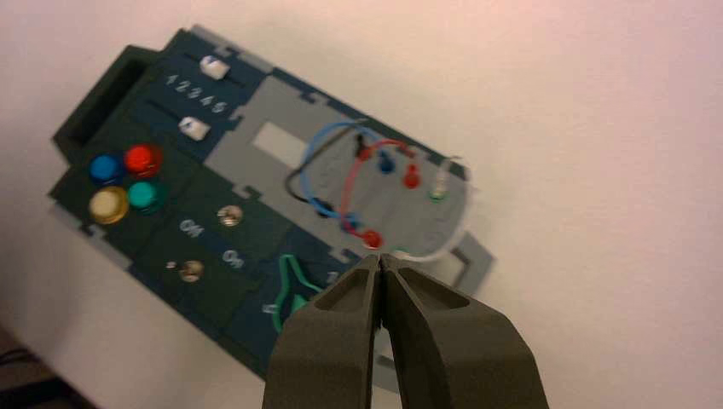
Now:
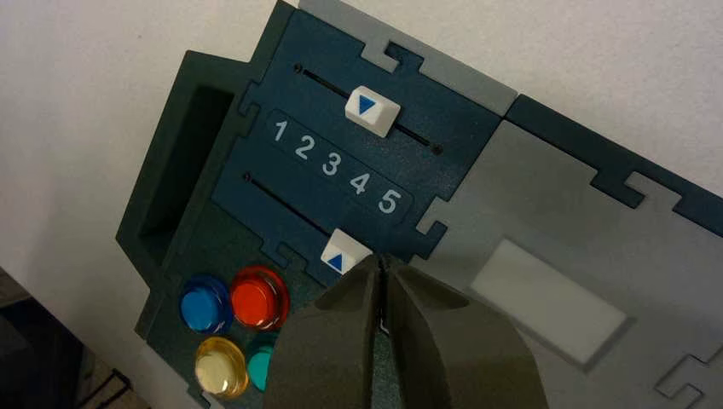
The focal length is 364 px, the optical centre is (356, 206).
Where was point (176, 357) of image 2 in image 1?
[78, 203]
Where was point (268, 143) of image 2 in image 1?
[165, 85]
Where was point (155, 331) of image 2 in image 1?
[66, 189]
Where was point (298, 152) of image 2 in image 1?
[180, 88]
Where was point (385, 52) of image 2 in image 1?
[225, 49]
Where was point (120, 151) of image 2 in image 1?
[49, 127]
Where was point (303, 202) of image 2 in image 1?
[178, 110]
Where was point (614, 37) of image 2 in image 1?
[344, 77]
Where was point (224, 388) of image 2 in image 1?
[109, 210]
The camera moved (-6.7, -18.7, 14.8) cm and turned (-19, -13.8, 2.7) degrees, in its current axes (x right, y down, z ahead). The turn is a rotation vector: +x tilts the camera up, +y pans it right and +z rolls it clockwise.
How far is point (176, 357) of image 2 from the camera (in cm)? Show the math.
In image 1: (78, 203)
Lens distortion: small
With the camera's turn undone = (78, 203) rotated by (19, 13.8, -2.7) degrees = (185, 96)
Disparity in y = 96 − 357 = -261 px
Pixels from centre = 96 − 206 = -110 px
Depth = (focal length × move down − pixels from centre × move ahead) / disparity = (364 × (-18.7) − (-110) × 14.8) / (-261) = (-6806.8 − (-1628)) / (-261) = -5178.8 / (-261) = 19.8 cm
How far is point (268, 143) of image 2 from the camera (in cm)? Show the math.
In image 1: (165, 85)
Lens distortion: small
With the camera's turn undone = (165, 85) rotated by (19, 13.8, -2.7) degrees = (235, -42)
Disparity in y = -42 − 143 = -185 px
Pixels from centre = -42 − 206 = -248 px
Depth = (focal length × move down − pixels from centre × move ahead) / disparity = (364 × (-18.7) − (-248) × 14.8) / (-185) = (-6806.8 − (-3670.4)) / (-185) = -3136.4 / (-185) = 17.0 cm
